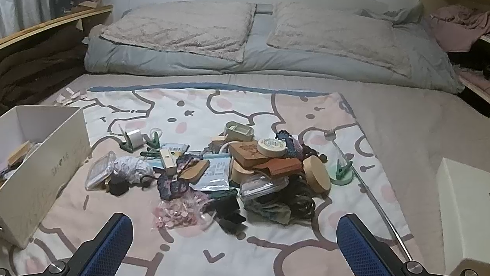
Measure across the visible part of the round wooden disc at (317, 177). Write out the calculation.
Actual size ≈ 7.0 cm
Endpoints: (307, 157), (326, 194)
Size in the image = √((326 − 307)² + (194 − 157)²) = 42 px
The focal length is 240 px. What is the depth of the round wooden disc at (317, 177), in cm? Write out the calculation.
Distance from the camera = focal length × actual size / size in the image = 240 × 7.0 / 42 = 40.0 cm
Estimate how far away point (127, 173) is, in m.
0.401
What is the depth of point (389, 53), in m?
0.872
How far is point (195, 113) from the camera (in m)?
0.639
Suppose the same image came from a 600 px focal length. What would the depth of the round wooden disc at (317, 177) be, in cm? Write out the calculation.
Distance from the camera = focal length × actual size / size in the image = 600 × 7.0 / 42 = 100.0 cm
